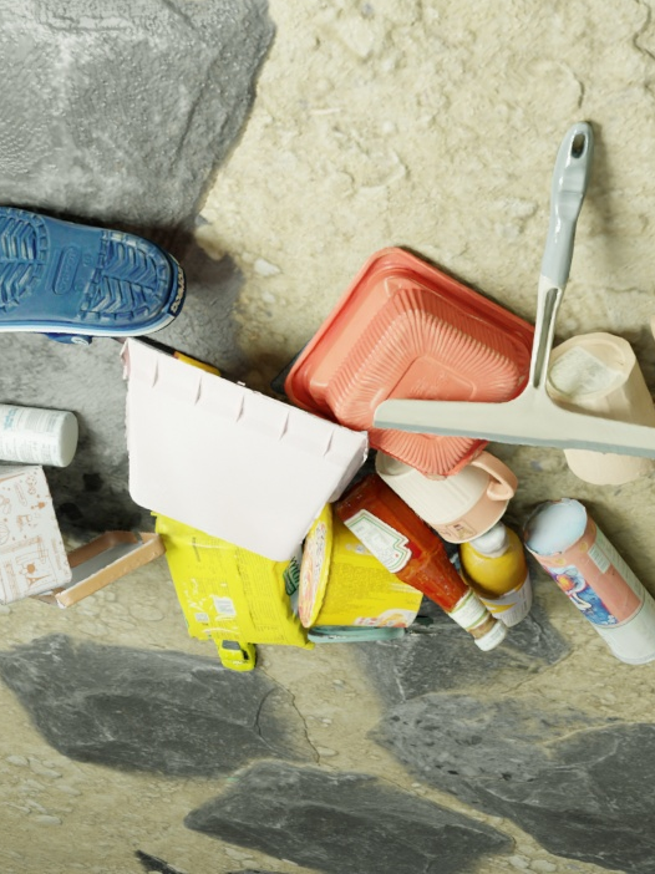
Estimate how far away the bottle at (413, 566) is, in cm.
111.4
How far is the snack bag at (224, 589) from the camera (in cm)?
129.7
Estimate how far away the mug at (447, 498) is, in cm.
107.0
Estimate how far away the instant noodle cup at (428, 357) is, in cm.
95.2
